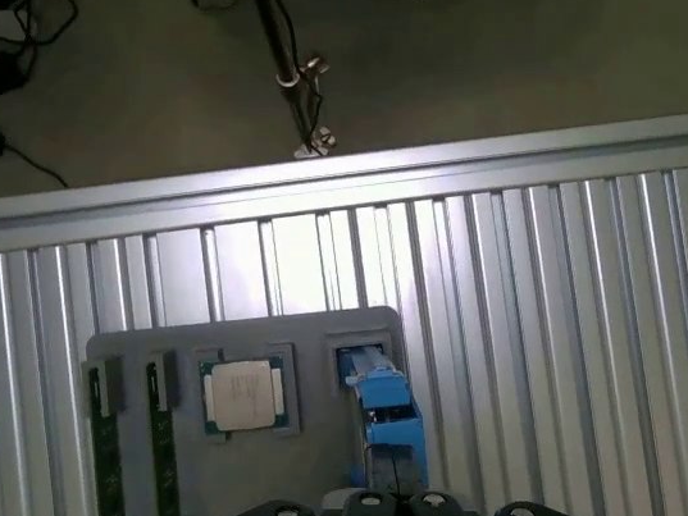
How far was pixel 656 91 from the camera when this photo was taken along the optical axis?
3.860 feet

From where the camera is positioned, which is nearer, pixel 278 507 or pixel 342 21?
pixel 278 507

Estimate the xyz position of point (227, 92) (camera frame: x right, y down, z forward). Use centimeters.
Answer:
(-27.4, -38.9, 119.2)

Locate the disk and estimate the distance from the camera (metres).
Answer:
(386,414), 0.179 metres

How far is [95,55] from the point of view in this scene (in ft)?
3.953

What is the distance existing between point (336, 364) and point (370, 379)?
142mm

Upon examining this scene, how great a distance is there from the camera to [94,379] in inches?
11.82

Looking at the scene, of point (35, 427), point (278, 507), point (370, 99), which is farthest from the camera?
point (370, 99)

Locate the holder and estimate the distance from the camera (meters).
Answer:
[313, 489], 0.321 meters

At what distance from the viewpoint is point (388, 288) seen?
33.9cm

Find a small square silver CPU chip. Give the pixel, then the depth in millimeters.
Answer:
(245, 396), 313 millimeters

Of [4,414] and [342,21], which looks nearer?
[4,414]

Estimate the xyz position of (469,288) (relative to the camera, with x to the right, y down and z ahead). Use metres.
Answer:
(0.084, 0.021, 0.338)

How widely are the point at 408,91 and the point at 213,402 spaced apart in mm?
1001

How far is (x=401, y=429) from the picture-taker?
6.81 inches

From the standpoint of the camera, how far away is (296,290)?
339 mm

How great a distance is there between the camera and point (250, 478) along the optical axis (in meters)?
0.322

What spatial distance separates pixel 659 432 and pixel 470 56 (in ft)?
3.384

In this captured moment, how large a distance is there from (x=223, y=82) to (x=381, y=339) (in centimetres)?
105.8

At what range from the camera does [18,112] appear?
1195mm
